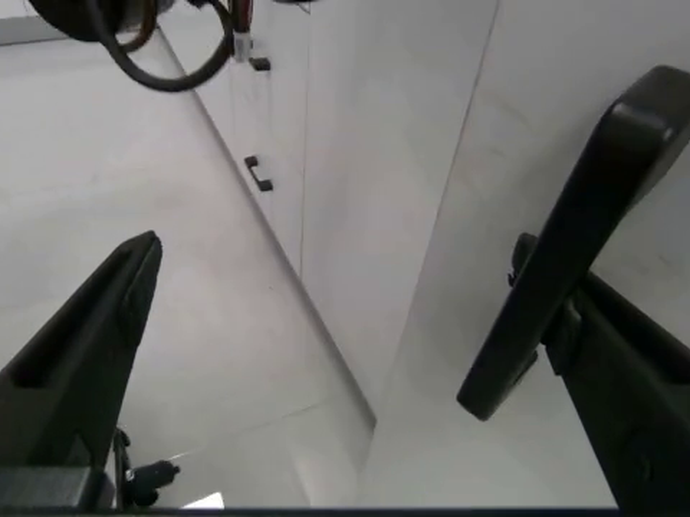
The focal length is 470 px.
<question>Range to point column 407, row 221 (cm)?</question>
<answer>48.4</answer>
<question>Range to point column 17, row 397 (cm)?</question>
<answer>6.8</answer>
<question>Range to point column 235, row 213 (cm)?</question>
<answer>106.1</answer>
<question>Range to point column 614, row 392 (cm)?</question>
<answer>8.5</answer>
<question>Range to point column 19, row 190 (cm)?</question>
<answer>110.6</answer>
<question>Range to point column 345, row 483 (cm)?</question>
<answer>66.6</answer>
